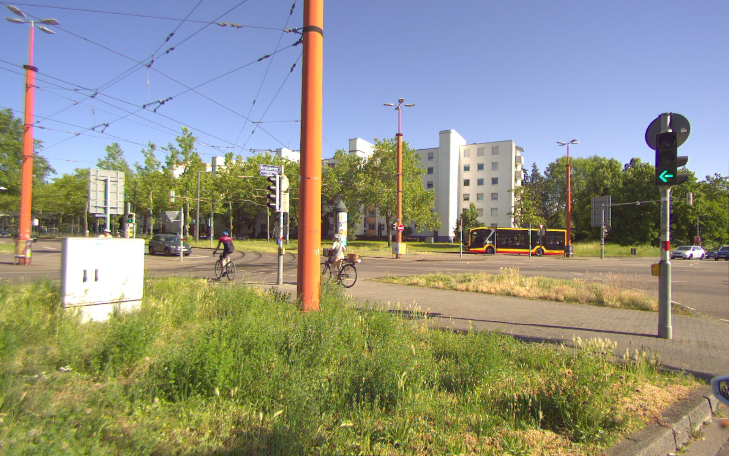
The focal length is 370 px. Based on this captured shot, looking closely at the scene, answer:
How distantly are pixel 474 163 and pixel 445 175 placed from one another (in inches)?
264

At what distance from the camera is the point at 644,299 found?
8.70 m

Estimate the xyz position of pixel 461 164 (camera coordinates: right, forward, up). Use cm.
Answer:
(1849, 7302, 1242)

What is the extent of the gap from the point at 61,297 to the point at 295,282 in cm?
371

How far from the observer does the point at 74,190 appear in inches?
2409

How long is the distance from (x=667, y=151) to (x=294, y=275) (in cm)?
652

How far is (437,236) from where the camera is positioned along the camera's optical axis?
7052cm

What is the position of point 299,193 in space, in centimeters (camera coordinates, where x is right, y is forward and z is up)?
(-130, 713, 68)

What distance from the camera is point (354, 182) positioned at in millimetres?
59584

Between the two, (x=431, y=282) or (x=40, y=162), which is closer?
(x=431, y=282)

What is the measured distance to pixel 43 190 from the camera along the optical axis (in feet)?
246

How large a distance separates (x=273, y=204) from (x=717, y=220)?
249 ft

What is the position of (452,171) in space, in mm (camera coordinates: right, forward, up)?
(16067, 70516, 10682)

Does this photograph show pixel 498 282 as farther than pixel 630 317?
Yes

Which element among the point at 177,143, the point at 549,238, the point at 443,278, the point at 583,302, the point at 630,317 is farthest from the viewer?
the point at 549,238

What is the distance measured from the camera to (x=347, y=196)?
53.6 meters

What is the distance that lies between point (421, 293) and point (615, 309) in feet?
14.3

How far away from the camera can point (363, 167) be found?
56.5 m

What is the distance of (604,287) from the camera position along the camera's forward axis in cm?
964

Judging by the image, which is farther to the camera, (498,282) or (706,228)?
(706,228)

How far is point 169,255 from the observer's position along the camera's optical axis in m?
26.6

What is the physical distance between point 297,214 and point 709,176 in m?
88.6

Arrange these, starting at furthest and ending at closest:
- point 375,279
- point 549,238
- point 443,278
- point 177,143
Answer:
1. point 549,238
2. point 177,143
3. point 375,279
4. point 443,278
